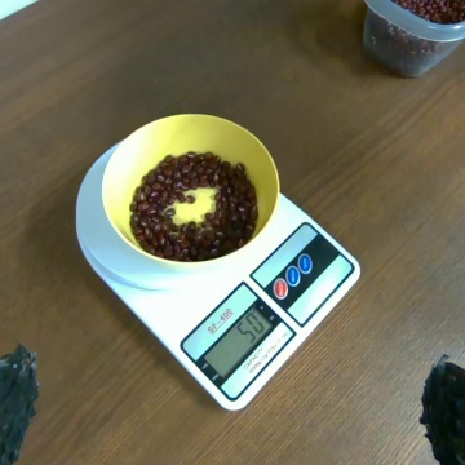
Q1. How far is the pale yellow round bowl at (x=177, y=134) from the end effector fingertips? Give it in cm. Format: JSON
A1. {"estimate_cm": 25.6}

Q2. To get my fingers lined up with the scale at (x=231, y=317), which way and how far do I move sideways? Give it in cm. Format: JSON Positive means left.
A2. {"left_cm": 0.3}

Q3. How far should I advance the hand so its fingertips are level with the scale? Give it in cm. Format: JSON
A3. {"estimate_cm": 18.1}

